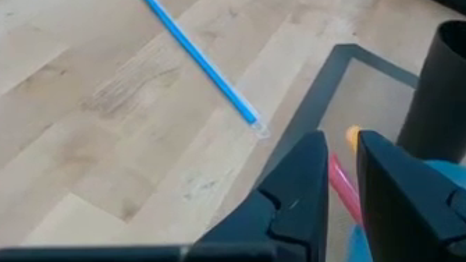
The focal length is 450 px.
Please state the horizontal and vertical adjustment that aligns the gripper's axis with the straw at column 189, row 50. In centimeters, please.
Left 11.8 centimeters, then down 8.2 centimeters.
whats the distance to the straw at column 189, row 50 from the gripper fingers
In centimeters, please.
36.1 centimeters.
